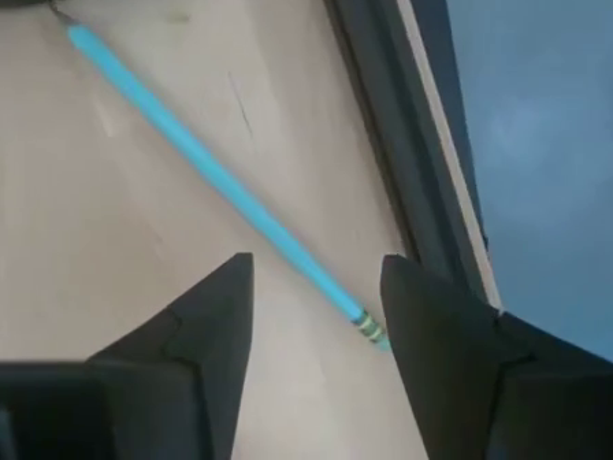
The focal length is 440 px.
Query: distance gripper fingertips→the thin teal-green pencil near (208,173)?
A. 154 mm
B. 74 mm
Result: B. 74 mm
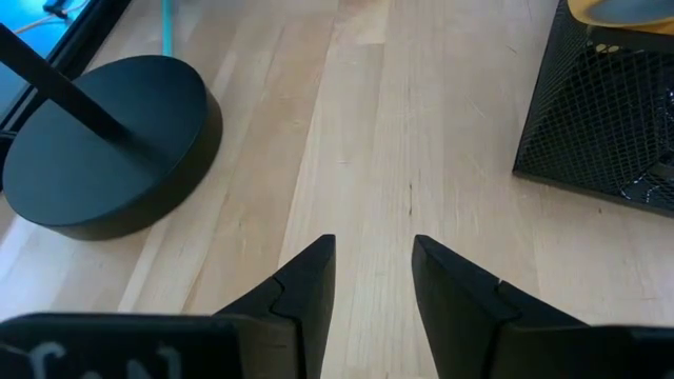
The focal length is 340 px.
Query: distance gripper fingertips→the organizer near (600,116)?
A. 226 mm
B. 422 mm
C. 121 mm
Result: C. 121 mm
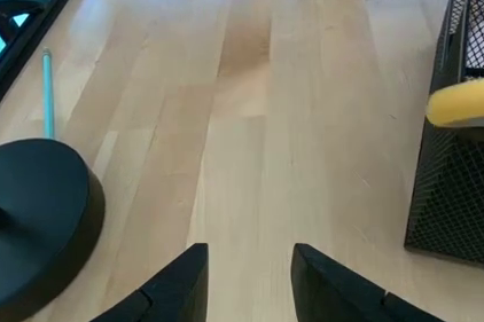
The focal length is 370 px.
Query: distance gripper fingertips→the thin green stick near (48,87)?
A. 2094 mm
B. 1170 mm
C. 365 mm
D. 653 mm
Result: C. 365 mm
